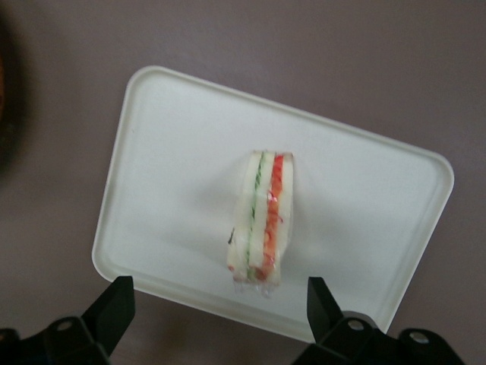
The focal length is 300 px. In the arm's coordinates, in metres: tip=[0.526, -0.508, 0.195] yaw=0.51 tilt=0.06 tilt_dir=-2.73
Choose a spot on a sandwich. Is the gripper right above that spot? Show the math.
Sandwich: pixel (262, 220)
Spot straight below the gripper: (241, 212)
Error right in the image ≈ 0.023 m
Error up in the image ≈ -0.007 m
Image right, in the arm's axes = (cos(yaw), sin(yaw)) = (cos(0.51), sin(0.51)) = (0.873, 0.488)
Image up, in the arm's axes = (-sin(yaw), cos(yaw)) = (-0.488, 0.873)
Move = error right * image right + error up * image up = 0.023 * (0.873, 0.488) + (-0.007) * (-0.488, 0.873) = (0.023, 0.005) m
New position = tip + move = (0.526, -0.508) + (0.023, 0.005) = (0.549, -0.503) m
Length of the move = sqrt(0.023^2 + 0.005^2) = 0.024 m
Lined up (within 0.02 m)? 0.024 >= 0.02, so no
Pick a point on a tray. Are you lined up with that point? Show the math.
Tray: pixel (167, 152)
Spot straight below the gripper: (241, 212)
Error right in the image ≈ -0.088 m
Error up in the image ≈ 0.063 m
Image right, in the arm's axes = (cos(yaw), sin(yaw)) = (cos(0.51), sin(0.51)) = (0.873, 0.488)
Image up, in the arm's axes = (-sin(yaw), cos(yaw)) = (-0.488, 0.873)
Move = error right * image right + error up * image up = -0.088 * (0.873, 0.488) + 0.063 * (-0.488, 0.873) = (-0.108, 0.012) m
New position = tip + move = (0.526, -0.508) + (-0.108, 0.012) = (0.418, -0.496) m
Length of the move = sqrt((-0.108)^2 + 0.012^2) = 0.109 m
Lined up (within 0.02 m)? 0.109 >= 0.02, so no
